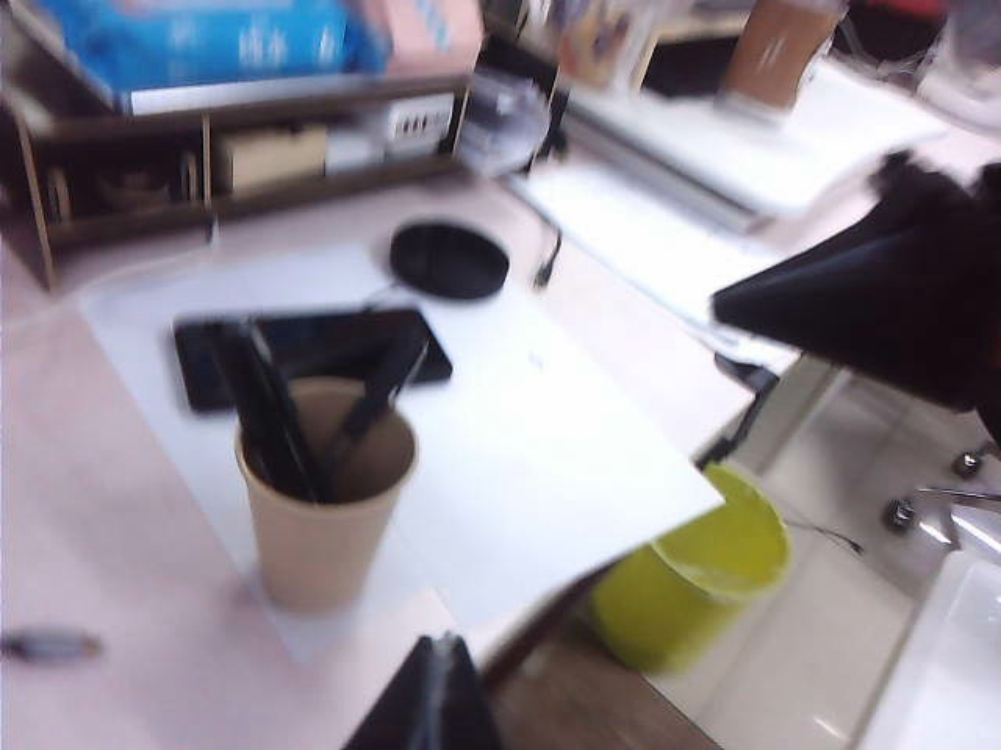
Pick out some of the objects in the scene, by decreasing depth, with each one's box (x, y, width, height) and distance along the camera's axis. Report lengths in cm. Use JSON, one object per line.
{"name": "yellow-green trash bin", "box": [593, 466, 197, 206], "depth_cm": 108.2}
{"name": "clear plastic container", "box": [458, 67, 93, 110], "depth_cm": 67.1}
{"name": "white power strip", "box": [369, 94, 86, 58], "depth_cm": 60.9}
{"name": "black round lid", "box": [389, 222, 121, 78], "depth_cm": 60.0}
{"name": "pink box", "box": [353, 0, 130, 75], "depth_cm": 55.1}
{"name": "black smartphone", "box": [174, 308, 278, 104], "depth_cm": 48.0}
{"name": "white paper sheet", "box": [83, 247, 636, 412], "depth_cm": 45.1}
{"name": "blue plastic package", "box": [39, 0, 347, 92], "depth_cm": 41.5}
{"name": "dark wooden desk shelf", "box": [0, 25, 469, 264], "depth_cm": 40.5}
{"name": "black marker", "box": [321, 325, 108, 152], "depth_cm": 31.0}
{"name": "beige paper cup", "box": [236, 378, 182, 233], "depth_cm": 30.8}
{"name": "gray pen", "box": [0, 627, 102, 35], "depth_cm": 29.8}
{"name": "black marker", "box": [205, 322, 128, 181], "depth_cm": 29.8}

